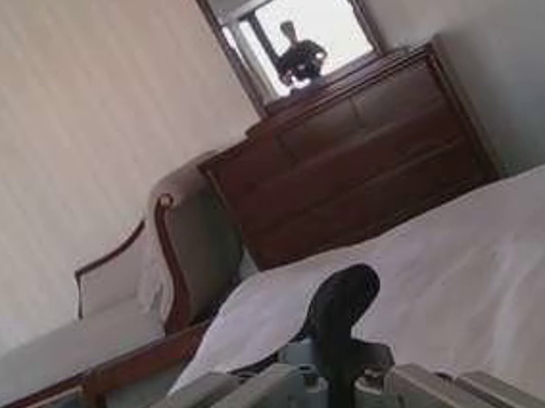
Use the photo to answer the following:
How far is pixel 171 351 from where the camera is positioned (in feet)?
6.39

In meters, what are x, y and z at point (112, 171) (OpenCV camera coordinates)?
(-0.858, -0.176, 4.061)

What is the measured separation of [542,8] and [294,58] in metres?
1.15

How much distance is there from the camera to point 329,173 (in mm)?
3243

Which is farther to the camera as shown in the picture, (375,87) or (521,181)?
(375,87)

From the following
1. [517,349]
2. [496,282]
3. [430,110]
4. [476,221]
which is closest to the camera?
[517,349]

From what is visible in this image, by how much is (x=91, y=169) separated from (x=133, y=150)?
0.28 m

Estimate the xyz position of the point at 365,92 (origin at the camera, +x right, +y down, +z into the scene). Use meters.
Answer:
(0.389, -0.464, 3.111)

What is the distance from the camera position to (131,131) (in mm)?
3966

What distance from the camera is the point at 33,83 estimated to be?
13.251 feet

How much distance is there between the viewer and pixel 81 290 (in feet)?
13.71

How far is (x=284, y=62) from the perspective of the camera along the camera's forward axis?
3.62m

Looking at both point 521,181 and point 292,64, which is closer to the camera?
point 521,181

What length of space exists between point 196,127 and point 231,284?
0.82 metres

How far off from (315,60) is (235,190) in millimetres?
756

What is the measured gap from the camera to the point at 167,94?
3.85 m

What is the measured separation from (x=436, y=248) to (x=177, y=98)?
2.67 m

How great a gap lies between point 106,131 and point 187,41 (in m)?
0.68

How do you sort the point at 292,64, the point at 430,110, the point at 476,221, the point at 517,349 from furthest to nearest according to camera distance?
1. the point at 292,64
2. the point at 430,110
3. the point at 476,221
4. the point at 517,349

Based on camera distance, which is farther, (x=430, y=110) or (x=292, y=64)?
(x=292, y=64)

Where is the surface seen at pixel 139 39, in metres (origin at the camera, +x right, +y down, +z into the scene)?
(-0.674, -0.839, 3.810)

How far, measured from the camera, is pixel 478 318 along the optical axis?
1002 mm

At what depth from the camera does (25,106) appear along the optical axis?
4.09 m
